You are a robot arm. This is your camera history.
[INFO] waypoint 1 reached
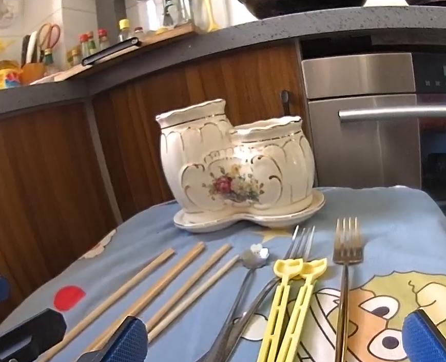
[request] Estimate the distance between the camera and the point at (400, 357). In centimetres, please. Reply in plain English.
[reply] The camera is 13.6 centimeters from the point at (400, 357).
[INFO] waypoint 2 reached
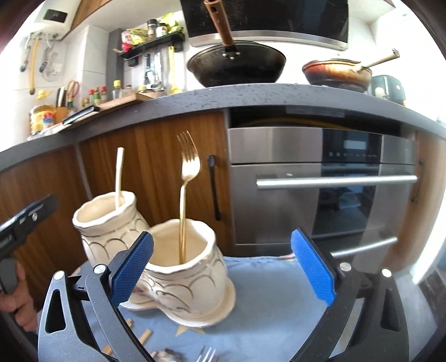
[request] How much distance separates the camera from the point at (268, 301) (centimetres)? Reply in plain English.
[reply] 18.6 centimeters.
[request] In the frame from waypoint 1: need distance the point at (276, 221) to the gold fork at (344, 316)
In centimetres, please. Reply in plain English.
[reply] About 15.4 centimeters.
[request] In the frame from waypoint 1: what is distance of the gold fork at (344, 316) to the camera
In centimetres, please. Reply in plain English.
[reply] I'd estimate 18.3 centimeters.
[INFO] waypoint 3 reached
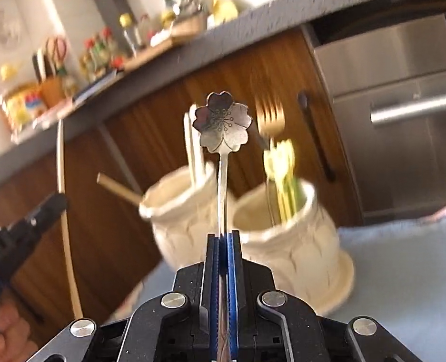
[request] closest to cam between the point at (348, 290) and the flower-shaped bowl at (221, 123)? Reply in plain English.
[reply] The flower-shaped bowl at (221, 123) is the nearer one.
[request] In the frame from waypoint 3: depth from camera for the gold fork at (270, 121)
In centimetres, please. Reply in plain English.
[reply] I'd estimate 28.4 centimeters.
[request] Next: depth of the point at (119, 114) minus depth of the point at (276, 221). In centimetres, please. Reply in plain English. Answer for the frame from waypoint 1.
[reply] 35.0 centimeters behind.
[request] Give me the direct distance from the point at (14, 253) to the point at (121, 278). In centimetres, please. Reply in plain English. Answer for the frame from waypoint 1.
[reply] Roughly 30.9 centimeters in a straight line.
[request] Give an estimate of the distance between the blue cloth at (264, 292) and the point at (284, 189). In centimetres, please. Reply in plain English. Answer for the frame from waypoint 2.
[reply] I'd say 19.7 centimeters.
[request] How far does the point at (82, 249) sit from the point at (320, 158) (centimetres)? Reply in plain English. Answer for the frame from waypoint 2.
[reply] They're about 73.0 centimeters apart.
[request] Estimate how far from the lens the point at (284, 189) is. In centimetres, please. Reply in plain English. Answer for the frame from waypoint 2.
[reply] I'd say 32.0 centimeters.
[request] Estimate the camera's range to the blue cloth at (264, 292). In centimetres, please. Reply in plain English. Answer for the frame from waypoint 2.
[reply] The depth is 20.1 centimeters.
